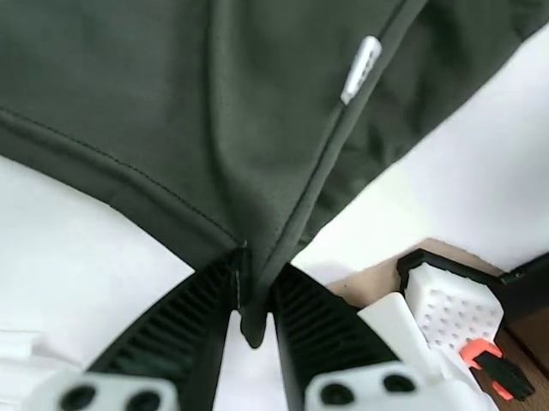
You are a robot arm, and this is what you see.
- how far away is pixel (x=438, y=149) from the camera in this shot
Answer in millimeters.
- Approximately 178 mm.
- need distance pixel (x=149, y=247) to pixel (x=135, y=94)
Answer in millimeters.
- Approximately 75 mm.
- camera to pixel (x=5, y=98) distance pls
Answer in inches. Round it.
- Approximately 6 in.
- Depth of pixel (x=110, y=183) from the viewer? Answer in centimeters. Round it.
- Approximately 16 cm.
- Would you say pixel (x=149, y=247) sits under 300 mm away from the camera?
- Yep.
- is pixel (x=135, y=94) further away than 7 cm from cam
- Yep.
